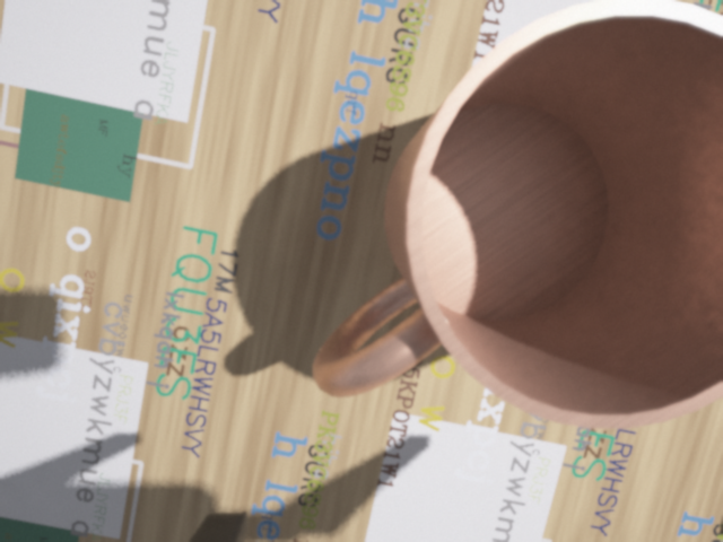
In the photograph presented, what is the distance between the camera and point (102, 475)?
0.214 m

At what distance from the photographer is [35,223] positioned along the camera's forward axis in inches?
7.92

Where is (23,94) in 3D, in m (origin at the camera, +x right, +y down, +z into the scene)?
(-0.124, -0.065, 0.195)

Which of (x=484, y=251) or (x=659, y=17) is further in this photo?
(x=484, y=251)

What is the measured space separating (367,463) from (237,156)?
13.1 centimetres

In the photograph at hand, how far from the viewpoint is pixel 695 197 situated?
5.75 inches

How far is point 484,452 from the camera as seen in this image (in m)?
0.214

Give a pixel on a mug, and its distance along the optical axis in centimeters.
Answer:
(564, 224), 19.8 centimeters

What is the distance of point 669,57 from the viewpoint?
0.119 meters

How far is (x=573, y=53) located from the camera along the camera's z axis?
128mm

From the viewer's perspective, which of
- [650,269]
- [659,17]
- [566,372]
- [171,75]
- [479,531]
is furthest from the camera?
[479,531]

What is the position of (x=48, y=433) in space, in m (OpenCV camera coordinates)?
(-0.125, 0.065, 0.212)

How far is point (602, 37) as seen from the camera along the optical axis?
11.6cm

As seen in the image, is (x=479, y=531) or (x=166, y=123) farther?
(x=479, y=531)

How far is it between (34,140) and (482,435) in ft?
0.674

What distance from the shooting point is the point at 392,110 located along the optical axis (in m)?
0.197

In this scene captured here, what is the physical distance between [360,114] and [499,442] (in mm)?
139

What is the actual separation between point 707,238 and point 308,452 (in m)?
0.157
